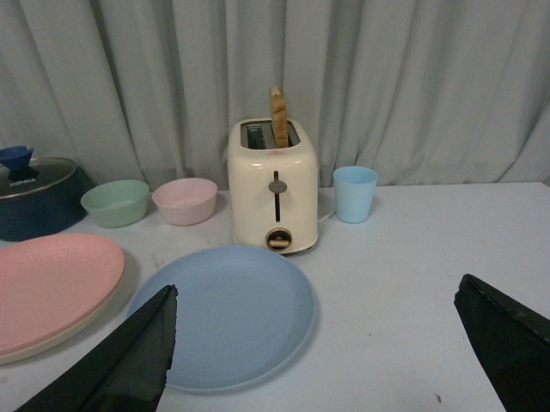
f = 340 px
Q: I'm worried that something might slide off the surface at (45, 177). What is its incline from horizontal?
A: around 5°
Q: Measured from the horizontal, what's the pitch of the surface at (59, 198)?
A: around 88°
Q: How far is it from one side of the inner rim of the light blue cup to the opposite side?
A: around 0.069 m
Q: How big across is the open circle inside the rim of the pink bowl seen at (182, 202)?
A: around 0.109 m
